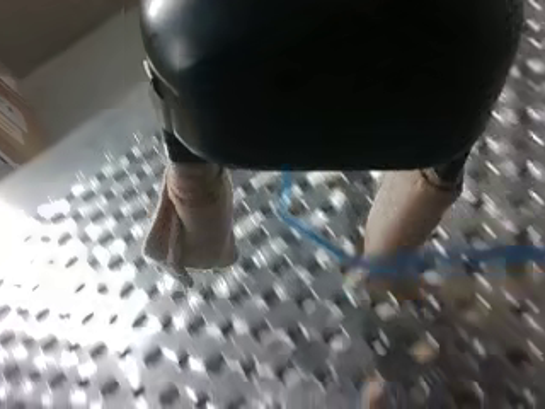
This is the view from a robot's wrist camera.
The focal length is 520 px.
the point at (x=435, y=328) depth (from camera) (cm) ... 16
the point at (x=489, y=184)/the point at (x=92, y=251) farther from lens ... point at (x=92, y=251)
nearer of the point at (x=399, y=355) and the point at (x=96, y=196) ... point at (x=399, y=355)
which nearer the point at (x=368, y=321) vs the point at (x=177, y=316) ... point at (x=368, y=321)
